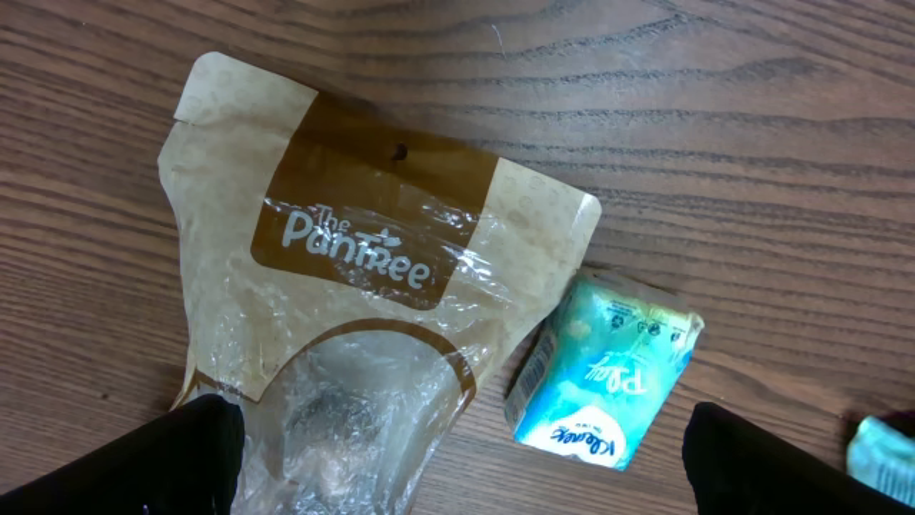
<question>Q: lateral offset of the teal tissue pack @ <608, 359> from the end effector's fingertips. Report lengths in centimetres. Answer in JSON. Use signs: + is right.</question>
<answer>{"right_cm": 6}</answer>
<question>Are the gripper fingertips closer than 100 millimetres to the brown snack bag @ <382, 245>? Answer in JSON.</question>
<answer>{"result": true}</answer>
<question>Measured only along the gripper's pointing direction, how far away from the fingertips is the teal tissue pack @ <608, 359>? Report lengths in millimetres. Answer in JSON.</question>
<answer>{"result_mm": 70}</answer>
